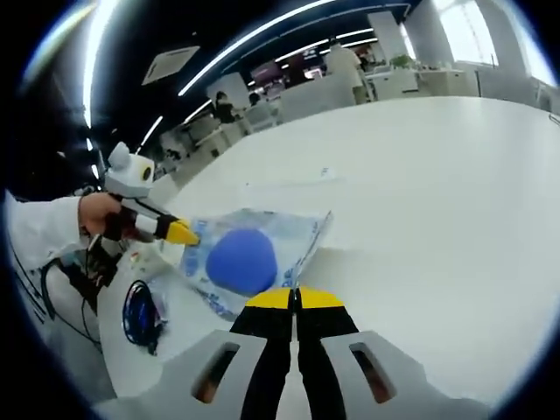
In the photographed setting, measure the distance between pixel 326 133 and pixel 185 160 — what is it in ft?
16.95

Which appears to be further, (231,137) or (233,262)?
(231,137)

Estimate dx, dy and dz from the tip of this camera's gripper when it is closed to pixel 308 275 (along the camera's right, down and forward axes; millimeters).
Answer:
(8, 19, 56)

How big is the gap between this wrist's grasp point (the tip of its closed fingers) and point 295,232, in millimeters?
65

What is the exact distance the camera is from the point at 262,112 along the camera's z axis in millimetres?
2748

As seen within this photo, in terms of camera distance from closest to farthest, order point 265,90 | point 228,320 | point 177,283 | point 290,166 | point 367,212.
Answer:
1. point 228,320
2. point 367,212
3. point 177,283
4. point 290,166
5. point 265,90

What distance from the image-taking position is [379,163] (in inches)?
11.44

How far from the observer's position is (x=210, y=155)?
15.534ft

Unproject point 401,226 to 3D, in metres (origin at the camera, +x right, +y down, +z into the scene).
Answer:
(0.124, 0.024, 0.179)

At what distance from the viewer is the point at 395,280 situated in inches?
5.39

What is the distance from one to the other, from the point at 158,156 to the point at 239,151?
16.284 feet

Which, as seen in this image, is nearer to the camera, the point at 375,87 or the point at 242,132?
the point at 375,87

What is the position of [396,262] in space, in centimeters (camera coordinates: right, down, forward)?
(10.2, 5.6, 14.9)

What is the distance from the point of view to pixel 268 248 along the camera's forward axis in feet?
0.62

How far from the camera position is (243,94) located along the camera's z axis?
14.045 feet

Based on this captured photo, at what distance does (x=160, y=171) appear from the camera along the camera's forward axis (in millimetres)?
4276

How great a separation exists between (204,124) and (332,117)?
487.8 cm

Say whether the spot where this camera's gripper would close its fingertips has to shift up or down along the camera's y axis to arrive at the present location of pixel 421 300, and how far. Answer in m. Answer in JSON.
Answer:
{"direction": "down", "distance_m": 0.025}

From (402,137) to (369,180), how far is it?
0.568 feet

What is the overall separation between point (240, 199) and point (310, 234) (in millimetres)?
258

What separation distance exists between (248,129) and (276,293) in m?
3.55

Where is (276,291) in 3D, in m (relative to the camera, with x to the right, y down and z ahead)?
(-0.008, 0.051, 0.099)

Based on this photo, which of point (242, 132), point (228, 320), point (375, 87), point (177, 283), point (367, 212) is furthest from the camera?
point (242, 132)

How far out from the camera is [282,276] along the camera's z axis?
0.16m

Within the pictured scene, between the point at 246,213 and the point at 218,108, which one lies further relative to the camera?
the point at 218,108

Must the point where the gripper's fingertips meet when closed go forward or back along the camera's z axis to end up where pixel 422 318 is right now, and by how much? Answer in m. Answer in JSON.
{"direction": "back", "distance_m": 0.031}

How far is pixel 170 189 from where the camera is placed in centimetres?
181.4
